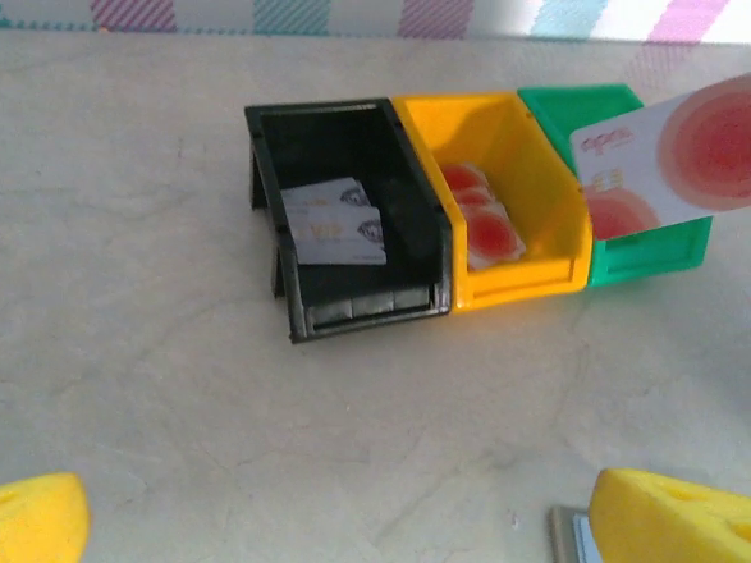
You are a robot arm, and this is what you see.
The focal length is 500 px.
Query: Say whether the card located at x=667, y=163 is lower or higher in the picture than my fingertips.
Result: Higher.
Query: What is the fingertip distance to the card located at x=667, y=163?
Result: About 0.220 meters.
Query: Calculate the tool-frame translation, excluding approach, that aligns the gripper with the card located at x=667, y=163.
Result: Right 0.148 meters, up 0.033 meters.
